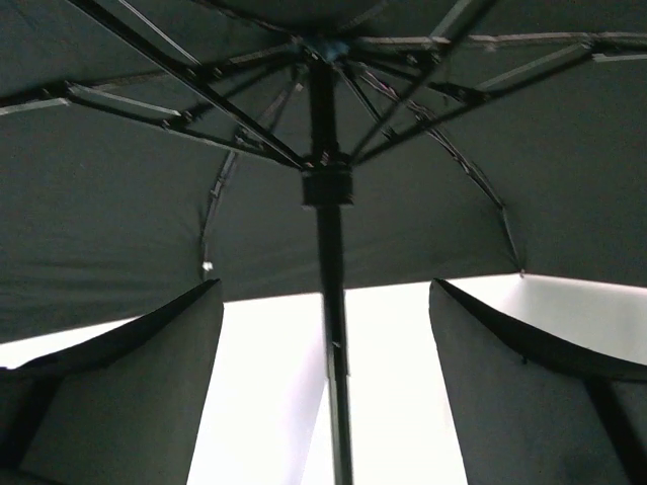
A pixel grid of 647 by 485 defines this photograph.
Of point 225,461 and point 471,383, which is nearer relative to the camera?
point 471,383

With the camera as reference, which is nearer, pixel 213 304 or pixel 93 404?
pixel 93 404

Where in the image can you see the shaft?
[329,304]

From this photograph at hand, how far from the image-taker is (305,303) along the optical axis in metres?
0.937

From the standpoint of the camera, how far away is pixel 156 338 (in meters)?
0.092

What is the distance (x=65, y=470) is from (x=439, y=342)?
4.23 inches

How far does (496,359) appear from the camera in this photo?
8.8 centimetres

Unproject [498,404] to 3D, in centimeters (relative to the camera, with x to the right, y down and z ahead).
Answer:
(3.9, 3.7, 8.8)

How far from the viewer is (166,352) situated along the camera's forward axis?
0.317 ft

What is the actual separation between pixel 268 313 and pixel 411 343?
343 millimetres

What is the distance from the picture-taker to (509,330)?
93 millimetres

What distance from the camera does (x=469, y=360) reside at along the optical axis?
0.347ft

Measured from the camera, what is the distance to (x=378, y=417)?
2.185 ft

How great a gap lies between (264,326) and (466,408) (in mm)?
791

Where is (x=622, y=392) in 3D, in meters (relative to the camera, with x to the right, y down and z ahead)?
(0.039, 0.020, 0.051)

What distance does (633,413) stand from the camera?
0.162 feet

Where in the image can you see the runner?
(326,187)

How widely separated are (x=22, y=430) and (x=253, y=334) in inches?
32.40
